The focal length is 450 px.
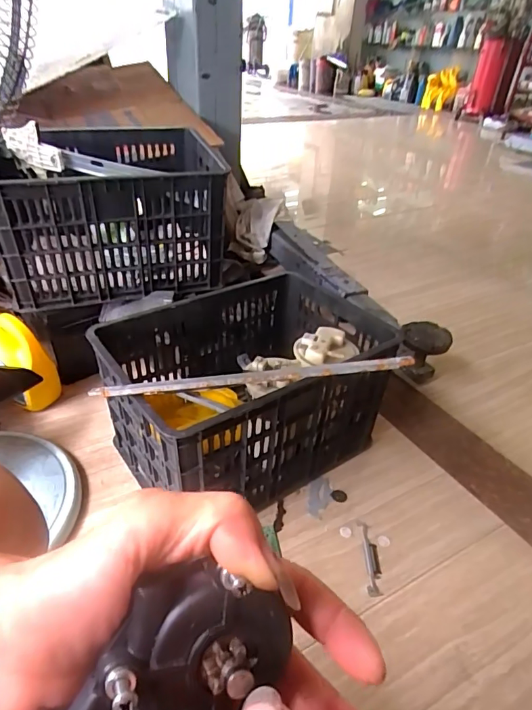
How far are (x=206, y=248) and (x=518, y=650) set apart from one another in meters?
0.934

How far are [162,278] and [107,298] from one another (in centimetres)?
13.6

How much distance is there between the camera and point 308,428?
2.715ft

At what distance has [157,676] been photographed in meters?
0.147

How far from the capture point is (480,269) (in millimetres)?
1852

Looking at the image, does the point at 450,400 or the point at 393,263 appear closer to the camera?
the point at 450,400

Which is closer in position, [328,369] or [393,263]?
[328,369]

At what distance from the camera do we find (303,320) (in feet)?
3.589

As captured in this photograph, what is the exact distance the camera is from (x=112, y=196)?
85.8 cm

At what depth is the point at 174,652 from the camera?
0.493 feet

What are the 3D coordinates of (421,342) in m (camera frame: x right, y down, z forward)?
(0.374, -0.027, 1.111)

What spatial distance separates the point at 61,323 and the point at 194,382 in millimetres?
522

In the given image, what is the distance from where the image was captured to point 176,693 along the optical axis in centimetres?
15.2

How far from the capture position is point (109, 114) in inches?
64.99

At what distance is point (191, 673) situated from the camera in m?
0.153

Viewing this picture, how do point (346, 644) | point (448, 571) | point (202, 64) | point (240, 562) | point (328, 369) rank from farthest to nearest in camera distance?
1. point (202, 64)
2. point (448, 571)
3. point (328, 369)
4. point (346, 644)
5. point (240, 562)

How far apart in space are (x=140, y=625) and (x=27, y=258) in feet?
2.982

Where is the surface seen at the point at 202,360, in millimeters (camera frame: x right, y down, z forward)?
(-141, 13, 1001)

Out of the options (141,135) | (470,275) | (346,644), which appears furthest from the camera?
(470,275)

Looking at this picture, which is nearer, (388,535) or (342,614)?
(342,614)

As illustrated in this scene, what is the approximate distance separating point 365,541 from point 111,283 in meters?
0.749

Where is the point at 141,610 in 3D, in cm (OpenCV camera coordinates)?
(-4.3, 8.9, 15.0)

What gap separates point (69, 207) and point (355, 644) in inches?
34.61
